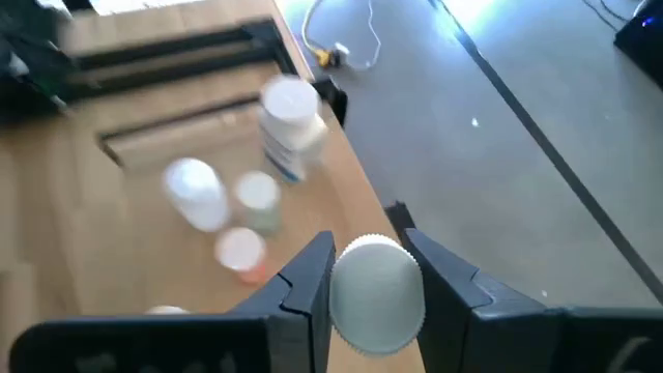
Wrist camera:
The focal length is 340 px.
[INFO] Euclidean distance the surface at [185, 134] to the surface at [206, 29] (m): 0.3
[INFO] the surface at [206, 29] depth value (m): 0.6
[INFO] lens-to-surface at [185, 134] distance (m): 0.3
[INFO] the surface at [583, 249] distance from the surface at [583, 20] (m): 1.7
[INFO] measured depth of the surface at [583, 249] (m): 1.4
